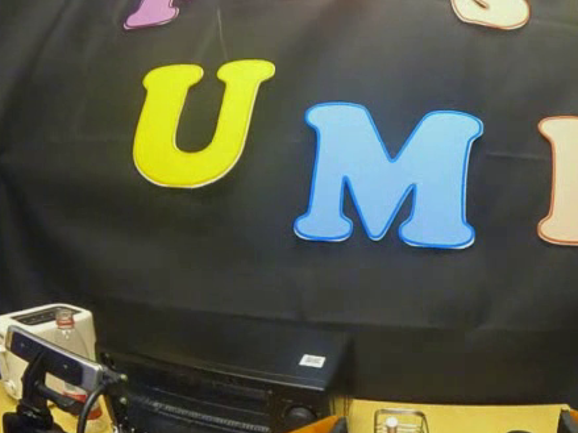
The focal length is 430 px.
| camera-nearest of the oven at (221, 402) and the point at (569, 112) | oven at (221, 402) |
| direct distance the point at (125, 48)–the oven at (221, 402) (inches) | 37.6 |
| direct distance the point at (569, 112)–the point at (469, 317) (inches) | 20.5 |
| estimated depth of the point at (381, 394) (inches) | 29.2 |
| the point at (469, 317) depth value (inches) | 28.0 |
